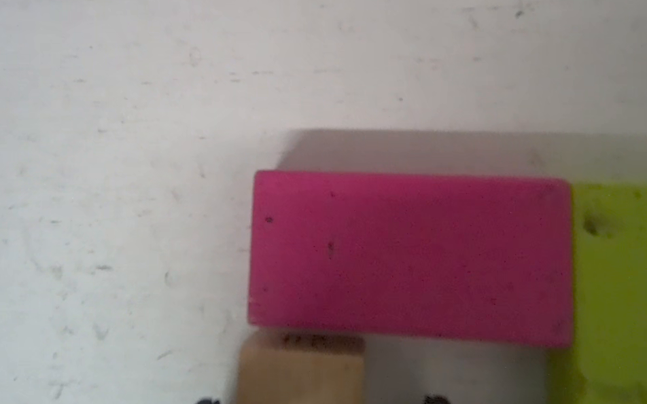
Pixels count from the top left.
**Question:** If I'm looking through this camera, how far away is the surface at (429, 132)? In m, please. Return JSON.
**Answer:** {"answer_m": 0.102}

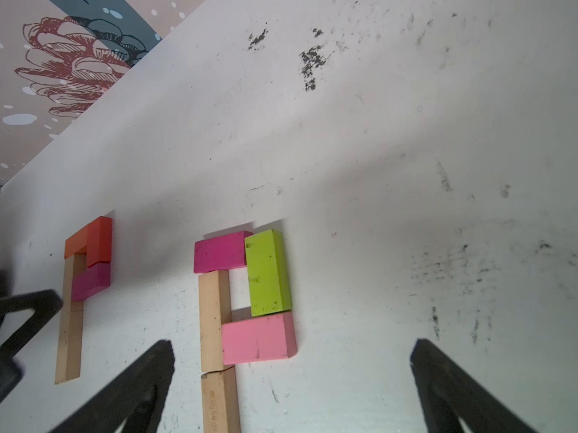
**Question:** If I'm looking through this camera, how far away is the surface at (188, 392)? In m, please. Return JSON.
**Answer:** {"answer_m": 0.225}

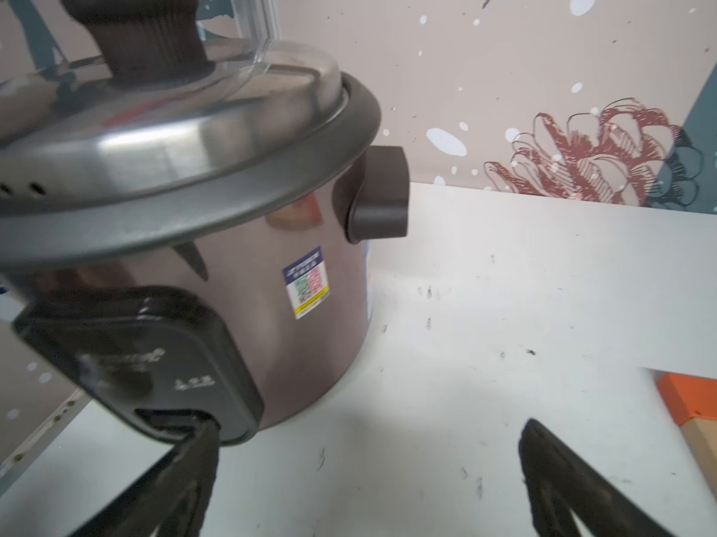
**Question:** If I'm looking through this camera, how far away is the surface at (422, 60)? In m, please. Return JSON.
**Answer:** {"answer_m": 0.401}

